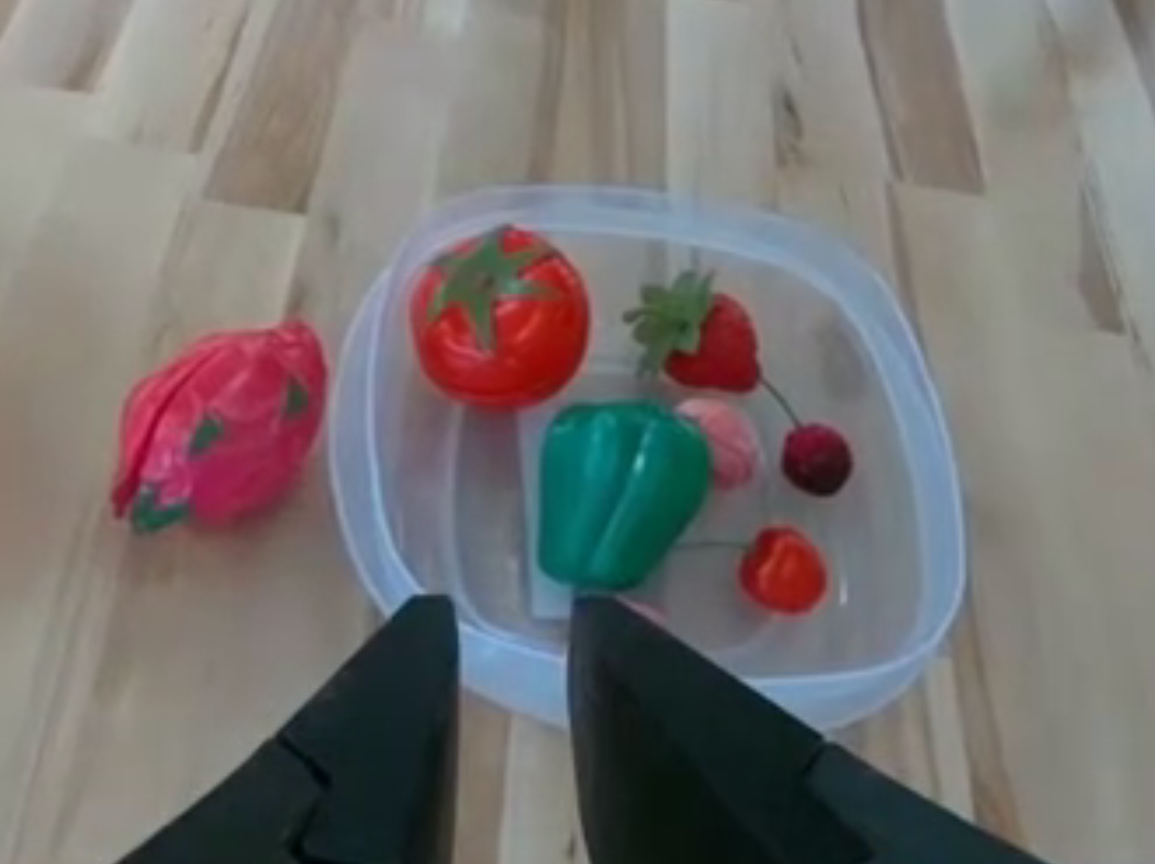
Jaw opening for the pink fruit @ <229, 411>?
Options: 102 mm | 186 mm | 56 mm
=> 56 mm
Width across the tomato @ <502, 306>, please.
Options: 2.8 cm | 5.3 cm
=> 5.3 cm
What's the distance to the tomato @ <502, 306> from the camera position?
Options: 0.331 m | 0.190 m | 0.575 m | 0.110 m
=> 0.331 m
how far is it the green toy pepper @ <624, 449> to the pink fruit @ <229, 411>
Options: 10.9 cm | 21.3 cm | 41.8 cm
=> 10.9 cm
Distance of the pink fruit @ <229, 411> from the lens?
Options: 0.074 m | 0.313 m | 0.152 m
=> 0.313 m
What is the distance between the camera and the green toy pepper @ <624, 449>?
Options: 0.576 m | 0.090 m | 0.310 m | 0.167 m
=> 0.310 m
